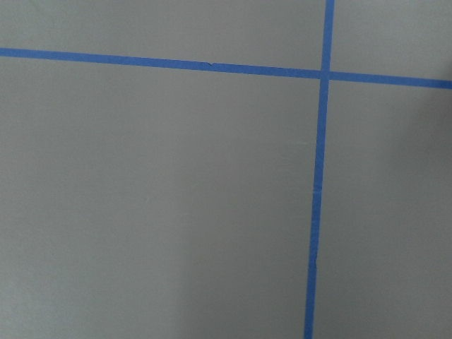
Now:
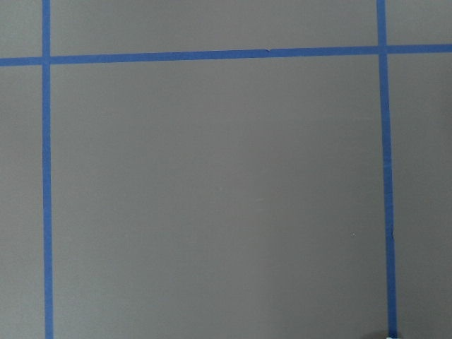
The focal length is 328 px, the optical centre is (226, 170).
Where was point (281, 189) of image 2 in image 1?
[209, 205]
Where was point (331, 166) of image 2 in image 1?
[261, 187]
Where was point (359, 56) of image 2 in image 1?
[300, 79]
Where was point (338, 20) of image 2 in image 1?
[284, 40]
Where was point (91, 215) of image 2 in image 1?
[14, 213]
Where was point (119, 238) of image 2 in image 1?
[40, 239]
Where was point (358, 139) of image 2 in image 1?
[291, 163]
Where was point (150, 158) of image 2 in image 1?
[80, 161]
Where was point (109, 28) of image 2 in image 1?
[52, 24]
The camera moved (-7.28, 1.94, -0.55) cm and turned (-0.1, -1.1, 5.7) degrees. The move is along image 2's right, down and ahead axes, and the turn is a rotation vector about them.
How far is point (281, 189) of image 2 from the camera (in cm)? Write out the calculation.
Match in image 1: (209, 205)
Lens distortion: small
Corrected for the turn = (209, 205) rotated by (0.1, 1.1, -5.7) degrees = (219, 206)
Parallax in x = 219 - 281 = -62 px
Pixels from centre = 219 - 226 = -7 px
Depth = (focal length * move right - pixels from centre * move ahead) / parallax = (328 * (-7.28) - (-7) * (-0.55)) / (-62) = (-2387.84 - 3.85) / (-62) = -2391.69 / (-62) = 38.6 cm
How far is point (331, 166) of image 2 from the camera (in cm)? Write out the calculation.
Match in image 1: (261, 187)
Lens distortion: small
Corrected for the turn = (261, 187) rotated by (0.1, 1.1, -5.7) degrees = (269, 183)
Parallax in x = 269 - 331 = -62 px
Pixels from centre = 269 - 226 = 43 px
Depth = (focal length * move right - pixels from centre * move ahead) / parallax = (328 * (-7.28) - 43 * (-0.55)) / (-62) = (-2387.84 - (-23.65)) / (-62) = -2364.19 / (-62) = 38.1 cm
